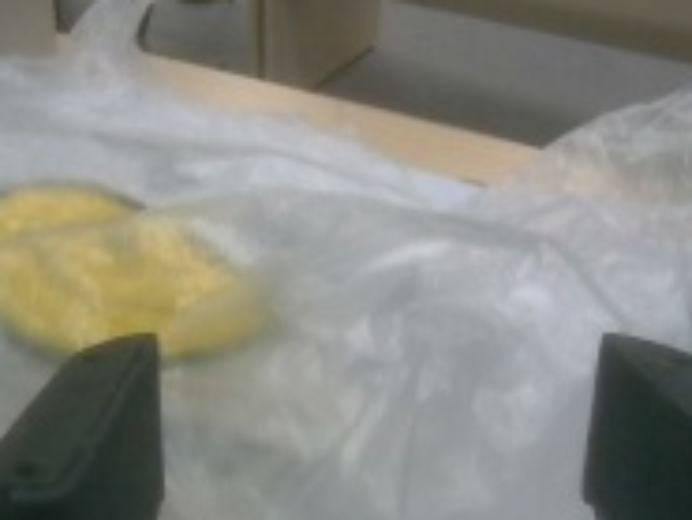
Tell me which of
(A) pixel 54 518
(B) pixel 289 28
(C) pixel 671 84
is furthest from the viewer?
(C) pixel 671 84

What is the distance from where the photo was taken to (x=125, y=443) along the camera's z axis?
0.083 m

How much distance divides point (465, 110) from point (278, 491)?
2001 millimetres

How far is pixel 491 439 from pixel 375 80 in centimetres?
210.6

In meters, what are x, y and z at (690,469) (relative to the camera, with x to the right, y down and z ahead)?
(0.034, 0.021, 0.080)

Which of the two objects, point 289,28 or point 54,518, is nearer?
point 54,518

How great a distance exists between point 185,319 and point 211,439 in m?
0.043

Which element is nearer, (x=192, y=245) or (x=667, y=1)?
(x=192, y=245)

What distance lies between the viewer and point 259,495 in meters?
0.201

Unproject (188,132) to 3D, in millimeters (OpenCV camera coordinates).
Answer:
(-74, -59, 387)

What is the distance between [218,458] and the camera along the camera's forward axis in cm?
20.9

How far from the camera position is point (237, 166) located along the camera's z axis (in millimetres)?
343

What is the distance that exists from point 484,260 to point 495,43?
7.789ft

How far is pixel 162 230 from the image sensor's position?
27.2 centimetres

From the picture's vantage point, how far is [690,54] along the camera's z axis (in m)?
1.545

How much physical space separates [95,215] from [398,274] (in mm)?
116

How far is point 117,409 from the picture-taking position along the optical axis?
0.081 m

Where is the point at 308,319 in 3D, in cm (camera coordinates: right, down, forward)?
(-1.1, 1.7, 23.3)

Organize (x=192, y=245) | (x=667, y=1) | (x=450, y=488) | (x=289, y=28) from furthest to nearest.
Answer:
(x=289, y=28) > (x=667, y=1) > (x=192, y=245) > (x=450, y=488)

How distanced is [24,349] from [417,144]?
0.319 m

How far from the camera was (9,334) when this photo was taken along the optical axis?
0.246 m

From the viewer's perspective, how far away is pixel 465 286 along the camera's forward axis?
0.751 feet

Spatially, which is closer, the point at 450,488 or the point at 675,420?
the point at 675,420
